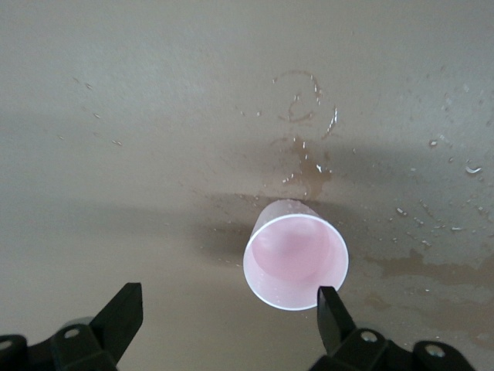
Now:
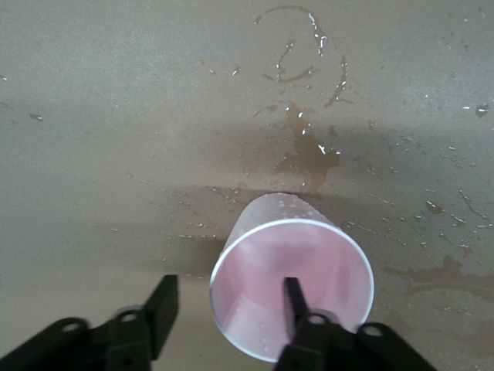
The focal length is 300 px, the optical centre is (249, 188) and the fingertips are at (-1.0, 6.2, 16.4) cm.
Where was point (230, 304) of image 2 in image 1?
[254, 275]
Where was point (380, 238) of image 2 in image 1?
[361, 234]
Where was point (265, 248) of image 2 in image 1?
[277, 239]
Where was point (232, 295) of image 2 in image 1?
[255, 269]
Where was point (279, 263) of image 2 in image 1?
[286, 248]
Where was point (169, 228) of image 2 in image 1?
[207, 224]
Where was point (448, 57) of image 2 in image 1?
[407, 107]
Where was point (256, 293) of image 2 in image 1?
[271, 268]
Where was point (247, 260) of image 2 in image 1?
[264, 246]
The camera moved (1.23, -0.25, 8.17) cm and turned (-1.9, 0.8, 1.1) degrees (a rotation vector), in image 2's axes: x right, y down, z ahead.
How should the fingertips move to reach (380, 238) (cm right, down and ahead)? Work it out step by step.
Match in image 1: (361, 234)
Lens distortion: small
With the camera's turn undone = (361, 234) rotated by (1.9, -0.8, -1.1) degrees = (357, 222)
Shift in x = 357 - 380 = -23 px
Pixels from centre = 357 - 249 = 108 px
Depth = (focal length · move right - pixels from centre · move ahead) / shift = (300 · 1.23 - 108 · 8.17) / (-23) = (369 - 882.36) / (-23) = -513.36 / (-23) = 22.3 cm
Right of the camera = (x - centre x) · depth / focal length = (380 - 249) · 22.3 / 300 = 9.7 cm
Down from the camera = (y - centre y) · depth / focal length = (238 - 188) · 22.3 / 300 = 3.7 cm
Offset = (right, down, depth) - fingertips = (9.7, 3.7, 22.3) - (-1.0, 6.2, 16.4) = (10.7, -2.5, 5.9) cm
Would closing now pinch that exact spot? no
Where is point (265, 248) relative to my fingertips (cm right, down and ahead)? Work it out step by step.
Match in image 1: (277, 239)
Lens distortion: small
With the camera's turn undone = (277, 239) rotated by (1.9, -0.8, -1.1) degrees = (274, 228)
Shift in y = 228 - 248 = -20 px
Pixels from centre = 228 - 188 = 40 px
Depth = (focal length · move down - pixels from centre · move ahead) / shift = (300 · (-0.25) - 40 · 8.17) / (-20) = (-75 - 326.8) / (-20) = -401.8 / (-20) = 20.1 cm
Right of the camera = (x - centre x) · depth / focal length = (265 - 249) · 20.1 / 300 = 1.1 cm
Down from the camera = (y - centre y) · depth / focal length = (248 - 188) · 20.1 / 300 = 4.0 cm
Offset = (right, down, depth) - fingertips = (1.1, 4.0, 20.1) - (-1.0, 6.2, 16.4) = (2.1, -2.2, 3.7) cm
Would closing now pinch that exact spot? no
